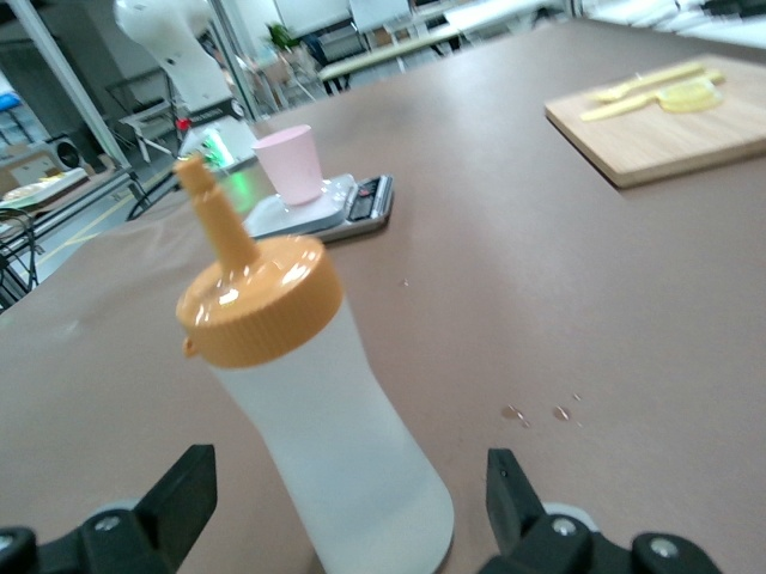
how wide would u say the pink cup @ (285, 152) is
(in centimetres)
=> About 6.7 cm.
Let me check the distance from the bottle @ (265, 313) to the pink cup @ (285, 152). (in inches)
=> About 18.6 in.
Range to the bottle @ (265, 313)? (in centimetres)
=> About 13.4 cm.
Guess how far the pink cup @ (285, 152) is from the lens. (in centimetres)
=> About 56.5 cm.
